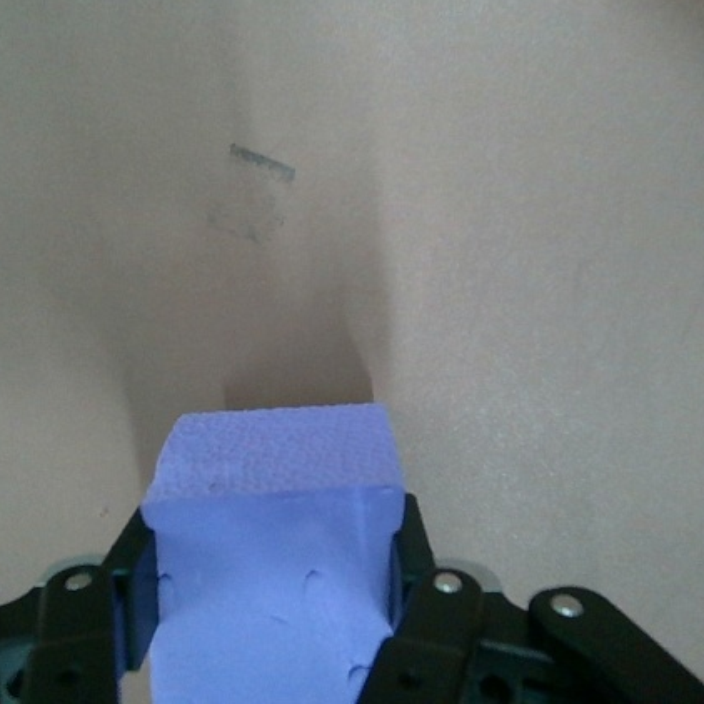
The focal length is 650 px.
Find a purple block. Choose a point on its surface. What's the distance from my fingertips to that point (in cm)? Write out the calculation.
Where the fingertips would meet: at (280, 555), depth ~ 16.4 cm
Purple block: at (272, 507), depth ~ 13.4 cm
Ahead = object depth - fingertip depth = 13.4 - 16.4 = -3.0 cm
Right of the fingertips ~ 0.0 cm
Down from the fingertips ~ -2.1 cm
Total distance = sqrt(ahead**2 + right**2 + down**2) = sqrt((-3.0)**2 + 0.0**2 + (-2.1)**2) = 3.7 cm
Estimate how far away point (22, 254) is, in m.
0.192
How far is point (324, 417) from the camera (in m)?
0.166
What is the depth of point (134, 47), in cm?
18.1
